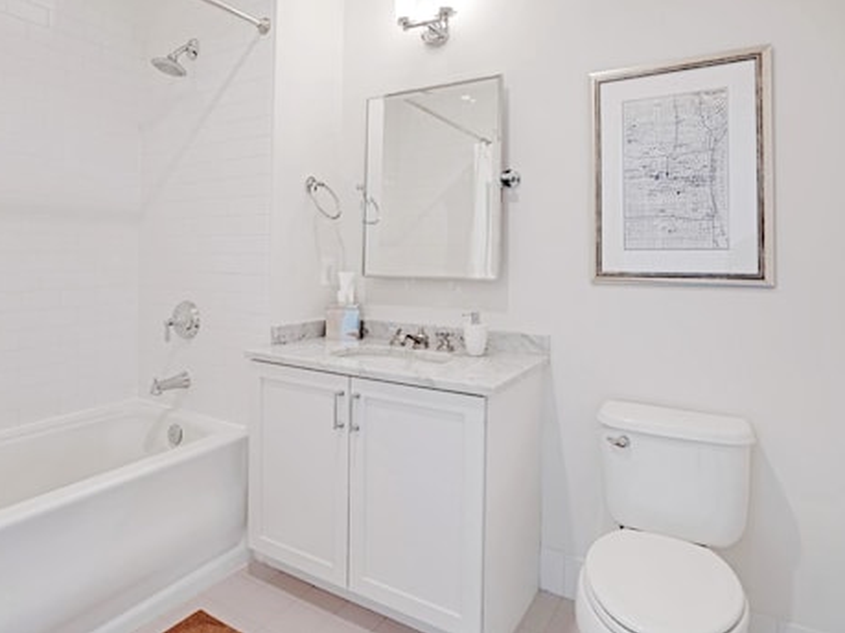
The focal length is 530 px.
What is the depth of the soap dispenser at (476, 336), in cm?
198.0
